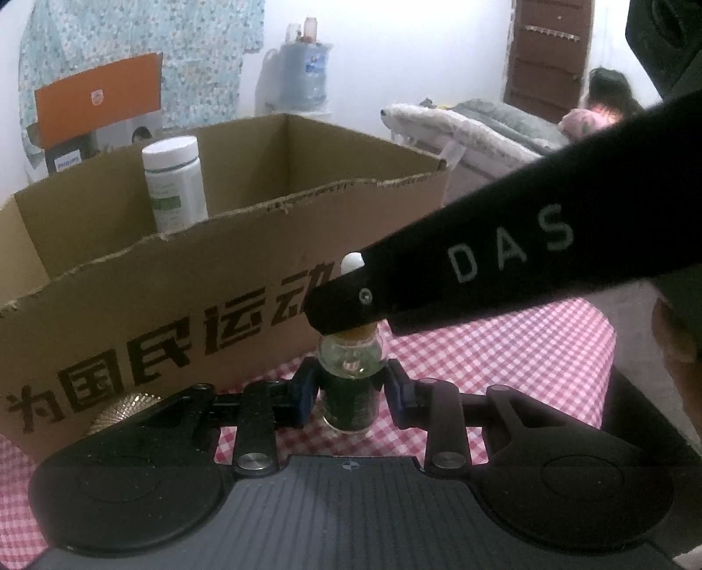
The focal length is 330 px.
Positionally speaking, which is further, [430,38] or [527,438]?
[430,38]

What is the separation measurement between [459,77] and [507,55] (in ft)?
2.312

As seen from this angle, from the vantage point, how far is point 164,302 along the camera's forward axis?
11.8cm

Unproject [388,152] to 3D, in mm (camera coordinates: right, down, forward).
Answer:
(27, -99, 223)

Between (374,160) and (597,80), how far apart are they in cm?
117.9

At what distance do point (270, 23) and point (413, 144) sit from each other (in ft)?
4.303

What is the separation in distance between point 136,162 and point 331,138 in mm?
182

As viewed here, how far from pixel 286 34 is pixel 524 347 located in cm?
177.5

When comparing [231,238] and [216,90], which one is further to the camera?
[216,90]

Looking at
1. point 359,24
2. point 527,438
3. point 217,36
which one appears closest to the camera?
point 527,438

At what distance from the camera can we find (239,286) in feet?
0.460

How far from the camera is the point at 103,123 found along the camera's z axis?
0.700 meters

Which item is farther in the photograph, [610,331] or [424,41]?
[424,41]

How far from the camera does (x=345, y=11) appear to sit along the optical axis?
4.569ft

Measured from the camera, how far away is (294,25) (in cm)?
125.1

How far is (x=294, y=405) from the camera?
9.9 centimetres

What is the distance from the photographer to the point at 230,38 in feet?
3.985

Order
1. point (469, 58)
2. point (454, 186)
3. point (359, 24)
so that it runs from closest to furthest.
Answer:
1. point (454, 186)
2. point (359, 24)
3. point (469, 58)

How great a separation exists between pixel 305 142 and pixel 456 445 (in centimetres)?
30.8

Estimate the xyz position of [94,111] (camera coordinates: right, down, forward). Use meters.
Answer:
(-0.778, -0.540, 0.653)

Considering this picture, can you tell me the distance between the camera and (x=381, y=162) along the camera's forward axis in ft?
0.770

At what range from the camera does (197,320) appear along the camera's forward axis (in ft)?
0.442

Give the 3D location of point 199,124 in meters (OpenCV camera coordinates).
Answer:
(-0.789, -0.854, 1.421)
